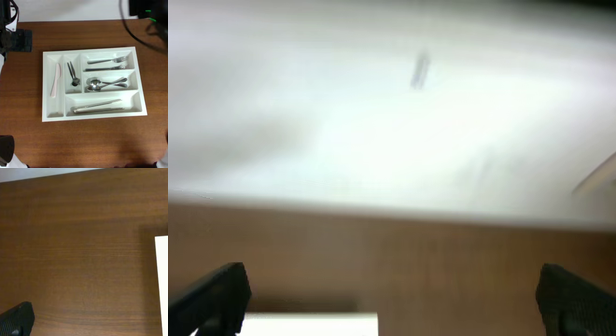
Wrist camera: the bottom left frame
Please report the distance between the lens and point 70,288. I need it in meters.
Approx. 0.425 meters

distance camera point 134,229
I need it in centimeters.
Approx. 39.1 centimeters

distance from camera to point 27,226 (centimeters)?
Approx. 50.4 centimeters

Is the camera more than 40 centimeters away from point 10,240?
Yes

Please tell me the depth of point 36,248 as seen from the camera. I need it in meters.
Approx. 0.481 meters

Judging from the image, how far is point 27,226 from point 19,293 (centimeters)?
Approx. 19.1 centimeters

